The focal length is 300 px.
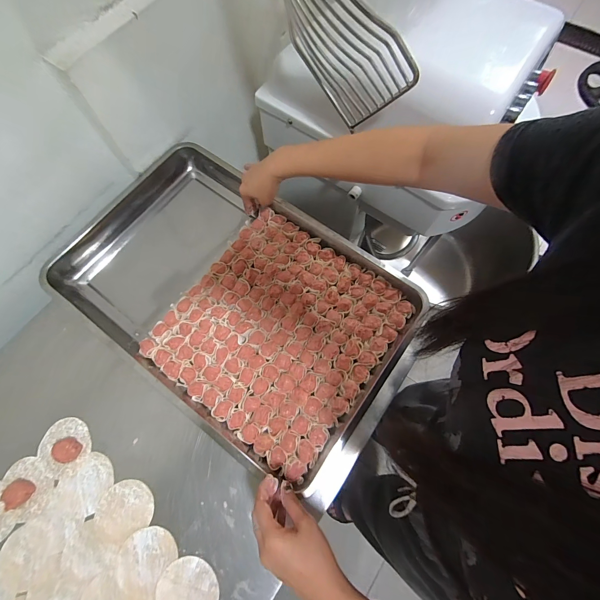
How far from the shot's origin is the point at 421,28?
57.7cm

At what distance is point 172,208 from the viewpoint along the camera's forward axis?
0.780 meters

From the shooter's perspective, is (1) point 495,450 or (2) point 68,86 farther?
(2) point 68,86

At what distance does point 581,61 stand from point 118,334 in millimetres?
2597

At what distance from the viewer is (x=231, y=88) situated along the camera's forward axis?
676 millimetres

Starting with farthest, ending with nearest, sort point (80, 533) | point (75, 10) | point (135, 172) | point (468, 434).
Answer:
point (135, 172)
point (80, 533)
point (75, 10)
point (468, 434)

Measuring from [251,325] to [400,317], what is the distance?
0.842 feet

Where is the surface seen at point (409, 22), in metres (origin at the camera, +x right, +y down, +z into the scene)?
(0.213, -0.541, 0.578)

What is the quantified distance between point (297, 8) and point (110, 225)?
1.593 feet

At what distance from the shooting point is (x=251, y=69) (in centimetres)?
67.2

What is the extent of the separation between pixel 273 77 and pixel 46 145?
1.340ft

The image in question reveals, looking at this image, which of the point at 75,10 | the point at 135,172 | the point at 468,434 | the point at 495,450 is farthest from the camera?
the point at 135,172

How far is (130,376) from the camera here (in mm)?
480

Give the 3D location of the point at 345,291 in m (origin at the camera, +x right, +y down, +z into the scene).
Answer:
(0.081, -0.015, 0.531)

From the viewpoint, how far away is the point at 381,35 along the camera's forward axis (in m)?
0.361

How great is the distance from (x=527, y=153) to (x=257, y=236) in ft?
1.372

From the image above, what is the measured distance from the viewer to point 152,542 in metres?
0.436

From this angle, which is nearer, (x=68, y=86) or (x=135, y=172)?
(x=68, y=86)

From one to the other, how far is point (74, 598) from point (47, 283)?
475mm

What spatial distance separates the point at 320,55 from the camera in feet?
1.415

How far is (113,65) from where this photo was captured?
44.8 centimetres

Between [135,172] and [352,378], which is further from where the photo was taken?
[135,172]

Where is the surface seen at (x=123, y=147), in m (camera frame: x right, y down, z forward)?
(-0.316, -0.271, 0.529)
